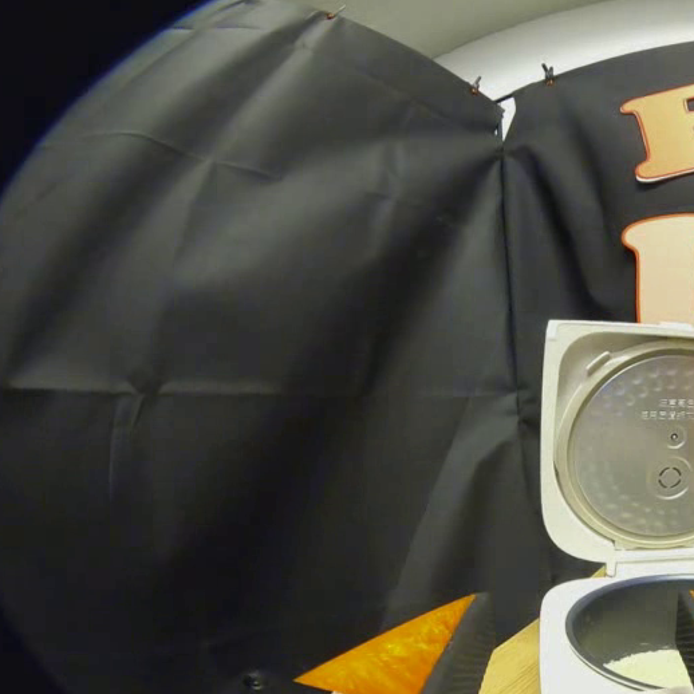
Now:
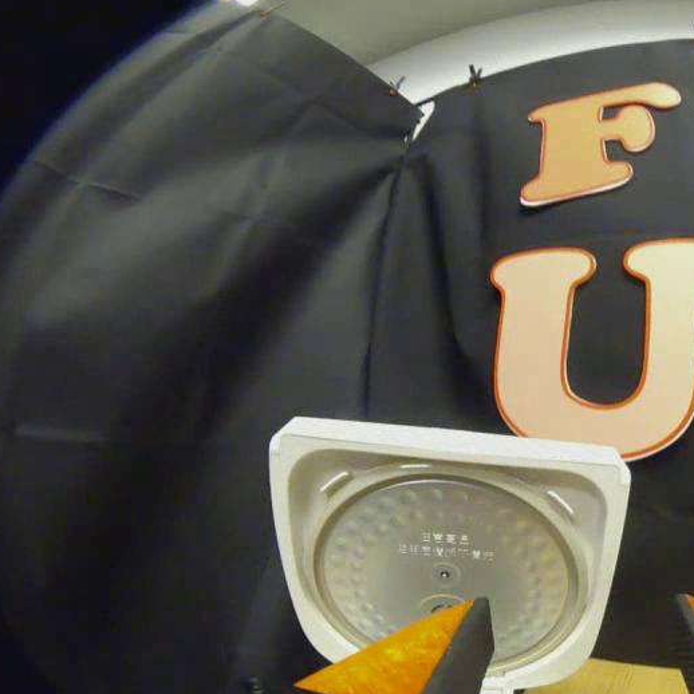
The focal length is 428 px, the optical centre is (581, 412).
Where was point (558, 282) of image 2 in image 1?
[684, 240]
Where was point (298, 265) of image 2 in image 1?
[438, 239]
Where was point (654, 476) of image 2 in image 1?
out of view
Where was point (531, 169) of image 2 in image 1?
[638, 153]
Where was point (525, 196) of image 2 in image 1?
[640, 174]
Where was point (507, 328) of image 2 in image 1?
[644, 280]
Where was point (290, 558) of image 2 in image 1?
[550, 435]
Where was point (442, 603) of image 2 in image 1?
[665, 467]
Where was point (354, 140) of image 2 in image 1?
[454, 132]
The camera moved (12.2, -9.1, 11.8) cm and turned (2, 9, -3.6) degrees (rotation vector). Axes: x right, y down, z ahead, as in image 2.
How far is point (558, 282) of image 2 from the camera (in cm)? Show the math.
Match in image 1: (684, 240)
Lens distortion: too large to triangulate
Depth by eye ≈ 58.6 cm
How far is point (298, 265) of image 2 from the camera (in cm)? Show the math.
Match in image 1: (438, 239)
Lens distortion: too large to triangulate
Depth by eye ≈ 58.4 cm
